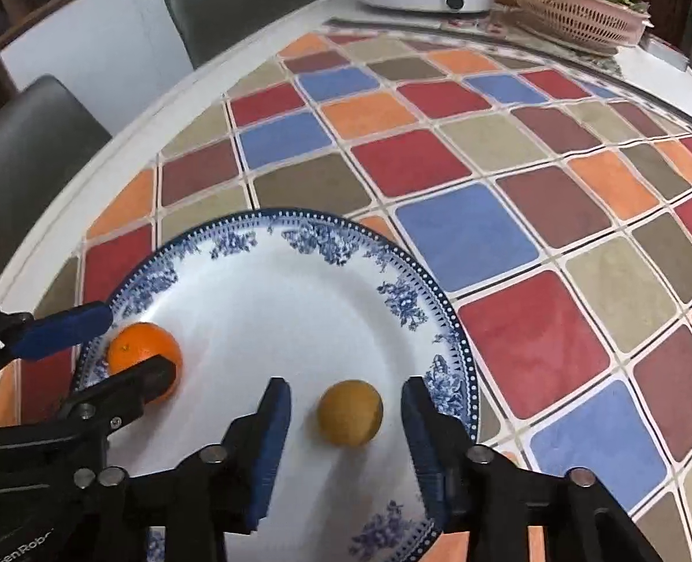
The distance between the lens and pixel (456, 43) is 377 mm.
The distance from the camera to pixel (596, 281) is 177 mm.
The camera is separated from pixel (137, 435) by 153 mm.
